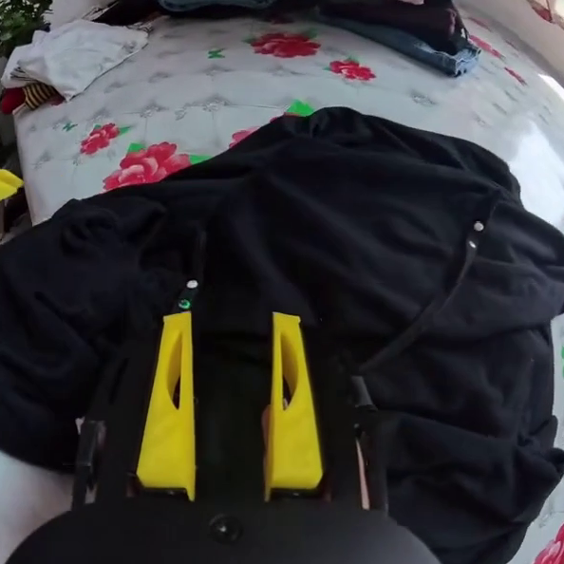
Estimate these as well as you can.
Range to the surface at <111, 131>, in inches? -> I'd estimate 12.4 in.
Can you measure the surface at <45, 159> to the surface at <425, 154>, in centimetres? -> About 54.5 cm apart.
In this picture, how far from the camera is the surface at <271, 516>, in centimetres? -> Approximately 4.0 cm.
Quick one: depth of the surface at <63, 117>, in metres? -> 0.351 m.
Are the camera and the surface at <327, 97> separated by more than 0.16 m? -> yes
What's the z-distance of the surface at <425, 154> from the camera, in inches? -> I'd estimate 10.2 in.
